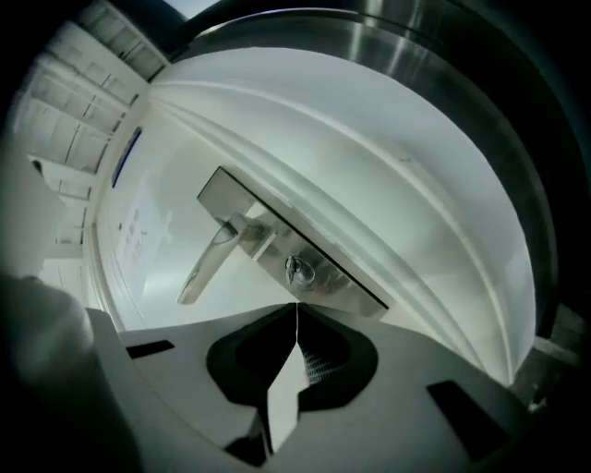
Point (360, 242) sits 14.0 cm from the camera.
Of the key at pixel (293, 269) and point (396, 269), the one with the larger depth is the key at pixel (293, 269).
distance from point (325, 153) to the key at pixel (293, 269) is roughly 14.0 cm
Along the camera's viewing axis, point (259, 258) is 17.7 cm out.
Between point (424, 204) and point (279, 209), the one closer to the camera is point (424, 204).
